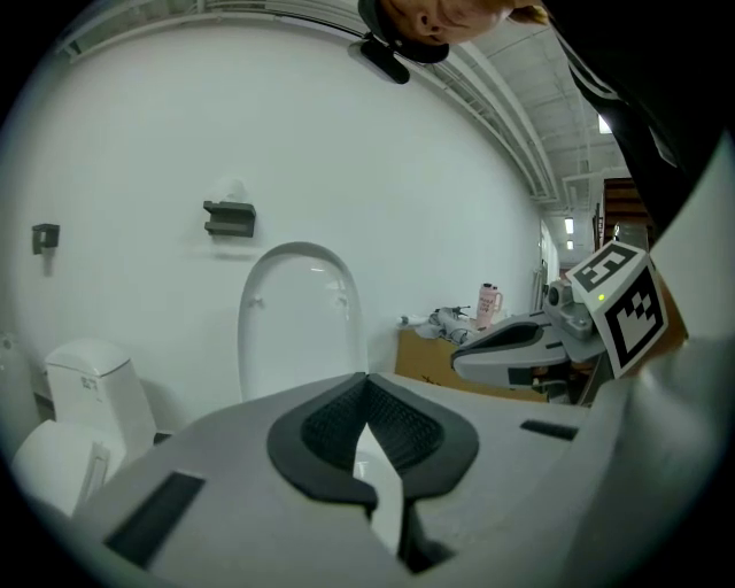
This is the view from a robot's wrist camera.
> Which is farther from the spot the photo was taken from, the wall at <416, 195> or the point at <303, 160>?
wall at <416, 195>
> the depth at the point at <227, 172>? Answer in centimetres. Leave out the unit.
47.6
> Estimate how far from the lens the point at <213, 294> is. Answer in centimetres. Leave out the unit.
51.5
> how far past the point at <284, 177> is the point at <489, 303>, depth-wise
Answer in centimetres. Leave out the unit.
19.9
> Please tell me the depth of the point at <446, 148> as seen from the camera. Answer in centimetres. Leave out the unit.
97.2
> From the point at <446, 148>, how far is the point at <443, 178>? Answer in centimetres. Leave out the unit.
29.5
